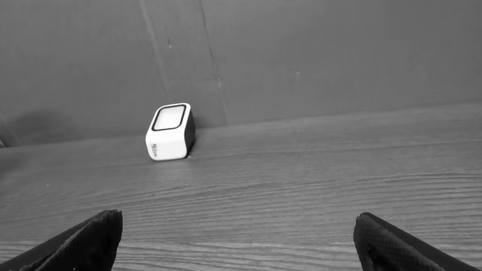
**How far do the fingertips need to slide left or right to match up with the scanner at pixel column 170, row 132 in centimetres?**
14.7 centimetres left

